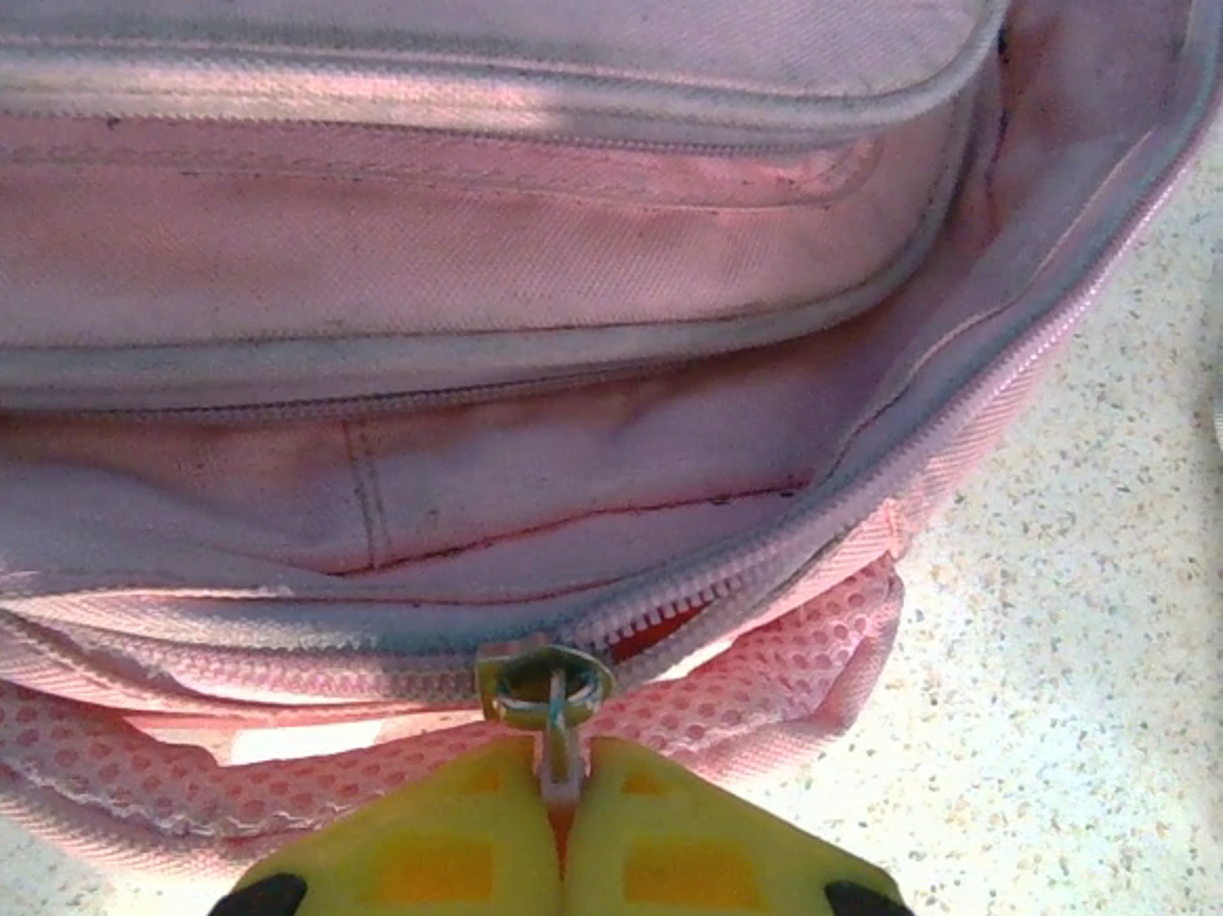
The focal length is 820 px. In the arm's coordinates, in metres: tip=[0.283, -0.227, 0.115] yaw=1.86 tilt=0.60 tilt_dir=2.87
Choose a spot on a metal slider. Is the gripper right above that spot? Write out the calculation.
Metal slider: pixel (545, 685)
Spot straight below the gripper: (414, 648)
Gap right in the picture ≈ -0.004 m
Gap up in the picture ≈ 0.013 m (as if seen from straight overhead; perspective puts the point's pixel below the landing spot)
Picture right, in the arm's axes = (cos(yaw), sin(yaw)) = (cos(1.86), sin(1.86)) = (-0.285, 0.958)
Picture up, in the arm's axes = (-sin(yaw), cos(yaw)) = (-0.958, -0.285)
Move = gap right × picture right + gap up × picture up = -0.004 × (-0.285, 0.958) + 0.013 × (-0.958, -0.285) = (-0.011, -0.008) m
New position = tip + move = (0.283, -0.227) + (-0.011, -0.008) = (0.272, -0.235) m
Distance to move = √((-0.011)² + (-0.008)²) = 0.014 m
Lined up (within 0.02 m)? 0.014 < 0.02, so yes
